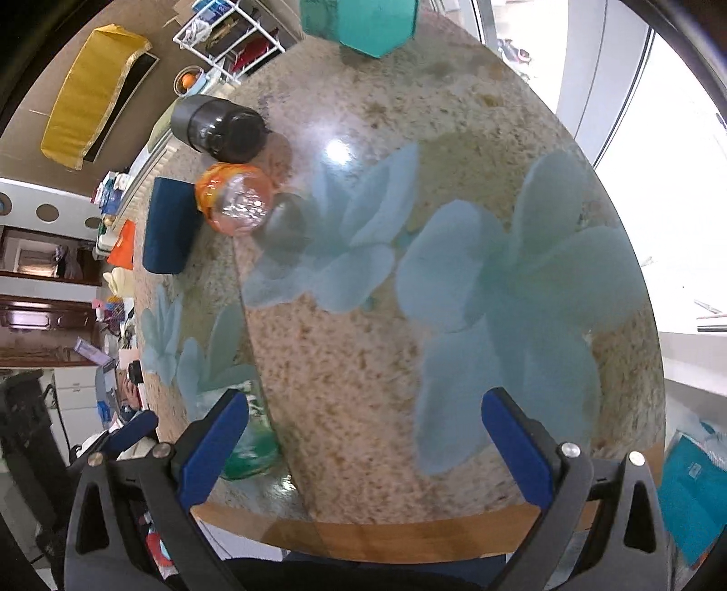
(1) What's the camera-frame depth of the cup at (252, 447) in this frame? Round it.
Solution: 21 cm, roughly.
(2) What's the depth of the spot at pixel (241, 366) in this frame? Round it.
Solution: 25 cm, roughly.
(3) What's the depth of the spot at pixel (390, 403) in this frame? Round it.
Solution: 19 cm, roughly.
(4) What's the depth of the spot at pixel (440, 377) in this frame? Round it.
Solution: 18 cm, roughly.
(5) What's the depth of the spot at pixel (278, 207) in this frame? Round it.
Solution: 24 cm, roughly.
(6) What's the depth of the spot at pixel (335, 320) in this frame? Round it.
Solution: 21 cm, roughly.
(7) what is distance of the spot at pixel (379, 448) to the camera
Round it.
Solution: Maybe 19 cm.
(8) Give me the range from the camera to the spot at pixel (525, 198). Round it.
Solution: 16 cm.
